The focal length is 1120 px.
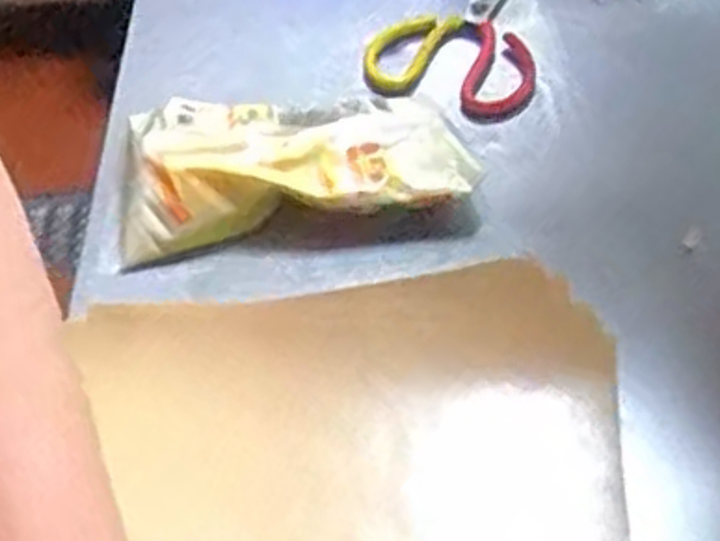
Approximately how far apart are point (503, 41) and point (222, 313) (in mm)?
320

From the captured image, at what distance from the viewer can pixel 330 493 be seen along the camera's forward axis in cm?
62.0

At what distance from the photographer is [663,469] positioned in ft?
2.217

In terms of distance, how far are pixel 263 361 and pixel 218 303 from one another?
48 millimetres

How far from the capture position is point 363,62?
85.9 cm

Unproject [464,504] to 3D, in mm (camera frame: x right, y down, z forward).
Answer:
(57, 126, 619)

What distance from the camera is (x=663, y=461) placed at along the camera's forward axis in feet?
2.222

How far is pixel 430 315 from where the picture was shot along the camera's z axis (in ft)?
2.253

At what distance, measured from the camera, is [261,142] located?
2.408 feet

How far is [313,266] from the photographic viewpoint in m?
0.704

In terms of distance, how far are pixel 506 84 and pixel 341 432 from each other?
1.054ft

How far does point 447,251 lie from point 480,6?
0.818 feet

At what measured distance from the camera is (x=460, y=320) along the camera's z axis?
2.239 ft

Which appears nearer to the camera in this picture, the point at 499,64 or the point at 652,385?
the point at 652,385

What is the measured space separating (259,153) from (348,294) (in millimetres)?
115

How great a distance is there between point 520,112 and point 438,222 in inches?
5.94

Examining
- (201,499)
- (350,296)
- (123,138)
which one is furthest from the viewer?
(123,138)

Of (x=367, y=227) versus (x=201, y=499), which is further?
(x=367, y=227)

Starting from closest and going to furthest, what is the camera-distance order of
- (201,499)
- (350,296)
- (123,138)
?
(201,499)
(350,296)
(123,138)

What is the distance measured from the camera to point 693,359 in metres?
0.692

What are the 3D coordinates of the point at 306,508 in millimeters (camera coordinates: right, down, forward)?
(-28, 126, 612)

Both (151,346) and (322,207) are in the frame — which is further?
(322,207)

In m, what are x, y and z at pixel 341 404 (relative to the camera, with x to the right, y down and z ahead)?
(-0.010, 0.076, 0.653)
